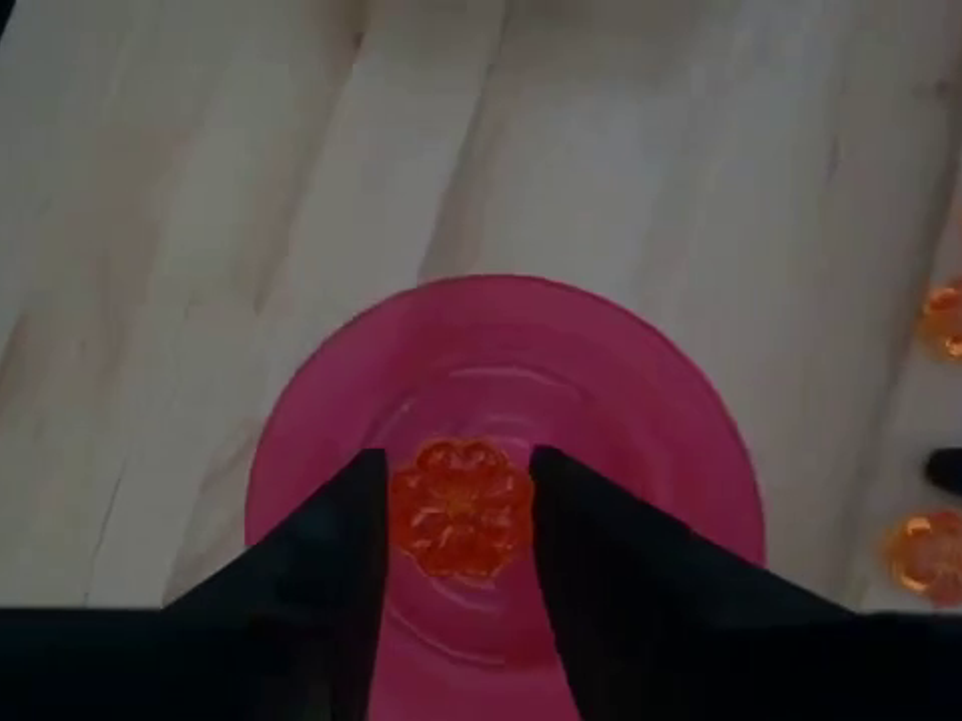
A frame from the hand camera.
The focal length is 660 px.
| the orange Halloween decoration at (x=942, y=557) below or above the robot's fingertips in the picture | below |
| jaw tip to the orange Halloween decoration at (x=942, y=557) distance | 14.6 cm |
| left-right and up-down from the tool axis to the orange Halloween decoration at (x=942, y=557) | 13.1 cm right, then 4.9 cm down |
